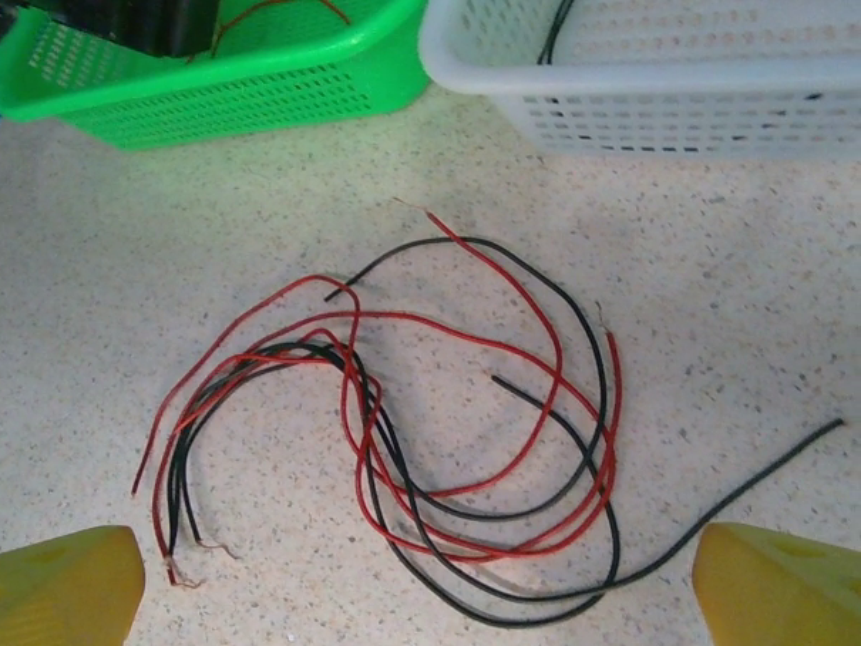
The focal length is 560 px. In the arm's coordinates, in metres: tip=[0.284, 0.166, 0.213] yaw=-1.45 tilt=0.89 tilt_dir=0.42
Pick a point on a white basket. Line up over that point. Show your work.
White basket: at (754, 78)
Going straight down, the gripper lands at: (557, 561)
Error right in the picture ~ 0.099 m
Error up in the picture ~ 0.161 m
Picture right, in the arm's axes = (cos(yaw), sin(yaw)) = (cos(-1.45), sin(-1.45)) = (0.121, -0.993)
Picture up, in the arm's axes = (-sin(yaw), cos(yaw)) = (0.993, 0.121)
Move = error right * picture right + error up * picture up = 0.099 * (0.121, -0.993) + 0.161 * (0.993, 0.121) = (0.172, -0.079) m
Goal = tip + move = (0.284, 0.166) + (0.172, -0.079) = (0.456, 0.087) m
Distance to move = sqrt(0.172**2 + (-0.079)**2) = 0.189 m
Lined up already (within 0.02 m)? 0.189 >= 0.02, so no
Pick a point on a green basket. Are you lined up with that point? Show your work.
Green basket: at (289, 67)
Going straight down, the gripper lands at: (557, 561)
Error right in the picture ~ -0.110 m
Error up in the picture ~ 0.262 m
Picture right, in the arm's axes = (cos(yaw), sin(yaw)) = (cos(-1.45), sin(-1.45)) = (0.121, -0.993)
Picture up, in the arm's axes = (-sin(yaw), cos(yaw)) = (0.993, 0.121)
Move = error right * picture right + error up * picture up = -0.110 * (0.121, -0.993) + 0.262 * (0.993, 0.121) = (0.247, 0.141) m
Goal = tip + move = (0.284, 0.166) + (0.247, 0.141) = (0.531, 0.307) m
Distance to move = sqrt(0.247**2 + 0.141**2) = 0.284 m
Lined up (within 0.02 m)? 0.284 >= 0.02, so no
